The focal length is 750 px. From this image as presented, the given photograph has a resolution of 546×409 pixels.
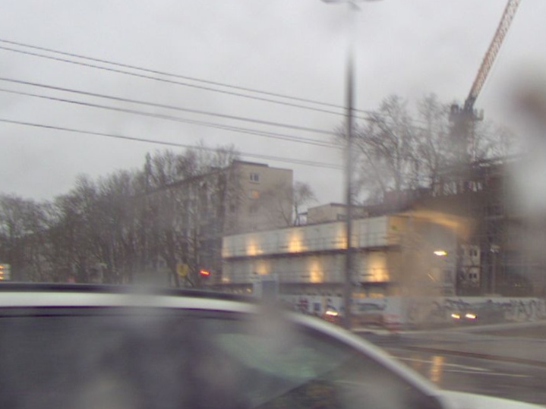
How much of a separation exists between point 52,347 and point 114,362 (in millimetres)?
203

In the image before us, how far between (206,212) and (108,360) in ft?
151

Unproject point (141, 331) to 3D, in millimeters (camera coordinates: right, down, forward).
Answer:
(-420, 393, 2362)

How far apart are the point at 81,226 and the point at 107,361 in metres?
52.7

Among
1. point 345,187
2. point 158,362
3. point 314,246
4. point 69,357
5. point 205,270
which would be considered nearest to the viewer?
point 69,357

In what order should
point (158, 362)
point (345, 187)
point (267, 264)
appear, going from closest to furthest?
point (158, 362)
point (345, 187)
point (267, 264)

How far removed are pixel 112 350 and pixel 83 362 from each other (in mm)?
100

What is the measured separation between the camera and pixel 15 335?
7.59 feet

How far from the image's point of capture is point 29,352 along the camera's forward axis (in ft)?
7.38

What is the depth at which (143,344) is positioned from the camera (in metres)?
2.44

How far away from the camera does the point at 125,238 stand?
178ft

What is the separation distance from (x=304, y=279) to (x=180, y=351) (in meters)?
69.6

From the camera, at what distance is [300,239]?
238 feet

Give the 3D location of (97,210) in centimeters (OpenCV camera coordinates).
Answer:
(-1253, 49, 5393)

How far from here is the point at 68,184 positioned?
5334cm

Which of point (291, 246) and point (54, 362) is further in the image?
point (291, 246)

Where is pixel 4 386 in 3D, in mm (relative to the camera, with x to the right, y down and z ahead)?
(-1211, 794, 3337)

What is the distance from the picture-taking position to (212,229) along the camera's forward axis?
154 feet

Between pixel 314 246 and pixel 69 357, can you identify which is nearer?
pixel 69 357

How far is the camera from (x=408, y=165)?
30615 millimetres

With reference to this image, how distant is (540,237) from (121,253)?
1192 inches

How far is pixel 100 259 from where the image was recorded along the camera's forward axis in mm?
48422

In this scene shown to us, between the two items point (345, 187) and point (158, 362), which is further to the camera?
point (345, 187)
